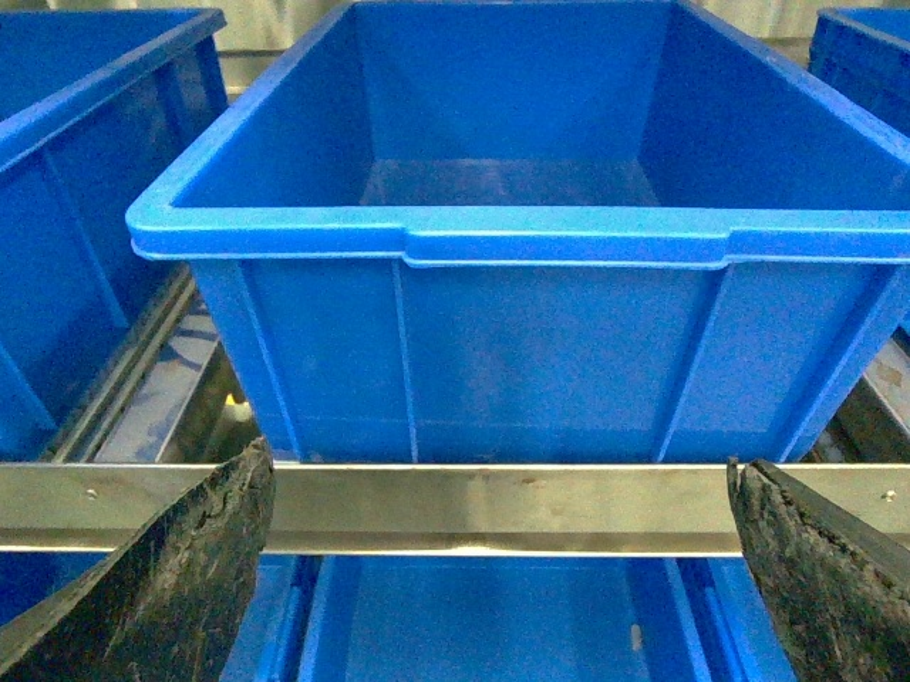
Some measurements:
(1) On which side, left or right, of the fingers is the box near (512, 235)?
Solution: In this image, the box near (512, 235) sits on the gripper's right.
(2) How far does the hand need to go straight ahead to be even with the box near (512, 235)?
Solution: The fingertips would draw level with the box near (512, 235) after a forward move of 12 centimeters.
